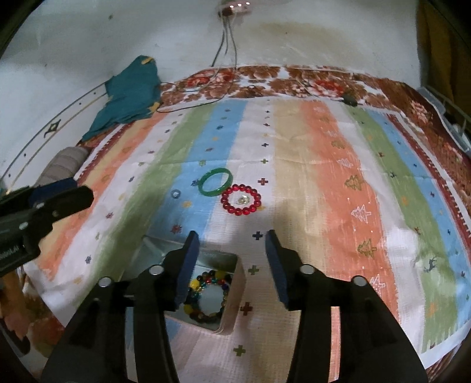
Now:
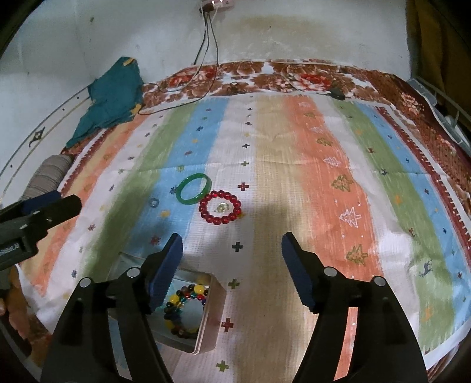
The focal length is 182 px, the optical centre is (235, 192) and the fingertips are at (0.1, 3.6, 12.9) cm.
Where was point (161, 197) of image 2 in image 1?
[183, 189]
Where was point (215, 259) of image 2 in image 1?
[236, 246]
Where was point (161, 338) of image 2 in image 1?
[179, 323]
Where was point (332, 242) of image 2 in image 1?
[345, 235]
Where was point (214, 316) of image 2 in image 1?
[234, 301]
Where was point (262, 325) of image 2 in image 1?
[279, 311]
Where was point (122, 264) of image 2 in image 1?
[143, 249]
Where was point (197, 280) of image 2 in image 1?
[219, 266]
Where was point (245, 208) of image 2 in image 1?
[264, 201]
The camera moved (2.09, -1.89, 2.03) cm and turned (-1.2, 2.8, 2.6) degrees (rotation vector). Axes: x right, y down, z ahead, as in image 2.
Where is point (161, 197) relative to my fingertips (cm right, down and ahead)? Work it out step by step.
Same point in image 1: (183, 189)
Lens distortion: too large to triangulate
Estimated depth: about 34.4 cm
Right of the camera: about -14.7 cm
Down from the camera: about 1.0 cm
From the fingertips = (right, down, depth) - fingertips = (-14.7, 1.0, 34.4) - (0.1, 3.6, 12.9) = (-14.8, -2.6, 21.5) cm
Between the fingers? no
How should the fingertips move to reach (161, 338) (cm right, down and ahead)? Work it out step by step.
Same point in image 1: (179, 323)
Lens distortion: too large to triangulate
Estimated depth: about 16.9 cm
Right of the camera: about -10.0 cm
Down from the camera: about 19.7 cm
From the fingertips = (right, down, depth) - fingertips = (-10.0, 19.7, 16.9) - (0.1, 3.6, 12.9) = (-10.1, 16.1, 4.0) cm
Between the fingers? no
